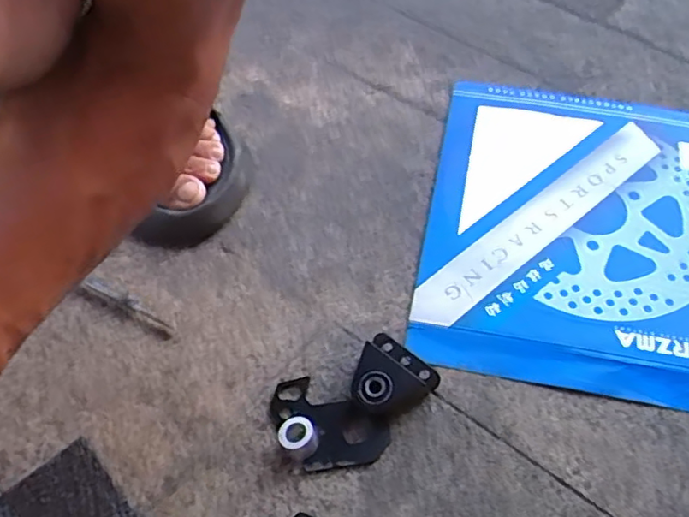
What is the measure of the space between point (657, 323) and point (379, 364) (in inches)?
7.38

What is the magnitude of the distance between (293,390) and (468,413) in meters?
0.110

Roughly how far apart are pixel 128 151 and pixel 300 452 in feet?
0.638

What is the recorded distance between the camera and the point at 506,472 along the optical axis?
357 mm

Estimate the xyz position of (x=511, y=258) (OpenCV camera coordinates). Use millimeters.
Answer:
(118, 0, 429)

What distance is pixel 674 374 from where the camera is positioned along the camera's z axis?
1.230ft

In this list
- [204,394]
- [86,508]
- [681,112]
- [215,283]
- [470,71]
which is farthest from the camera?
[470,71]

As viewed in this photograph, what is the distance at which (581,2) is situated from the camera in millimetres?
580

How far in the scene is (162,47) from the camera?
27.6cm

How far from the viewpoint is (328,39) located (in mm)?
572

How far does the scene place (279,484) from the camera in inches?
14.27

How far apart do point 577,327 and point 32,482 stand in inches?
13.25

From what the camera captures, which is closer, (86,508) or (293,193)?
(86,508)

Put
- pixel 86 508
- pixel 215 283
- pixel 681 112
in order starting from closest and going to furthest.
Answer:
1. pixel 86 508
2. pixel 215 283
3. pixel 681 112

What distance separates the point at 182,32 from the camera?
10.64 inches

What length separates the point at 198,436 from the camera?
0.379m

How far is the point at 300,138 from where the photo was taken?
505 millimetres

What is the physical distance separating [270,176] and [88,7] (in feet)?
0.744

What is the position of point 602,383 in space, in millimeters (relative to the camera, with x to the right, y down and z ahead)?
(163, 79, 379)

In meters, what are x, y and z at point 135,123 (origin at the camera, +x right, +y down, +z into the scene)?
(-0.096, -0.062, 0.293)

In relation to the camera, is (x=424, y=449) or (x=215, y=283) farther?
(x=215, y=283)

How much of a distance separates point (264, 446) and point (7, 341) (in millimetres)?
156

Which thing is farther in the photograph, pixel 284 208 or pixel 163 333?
pixel 284 208
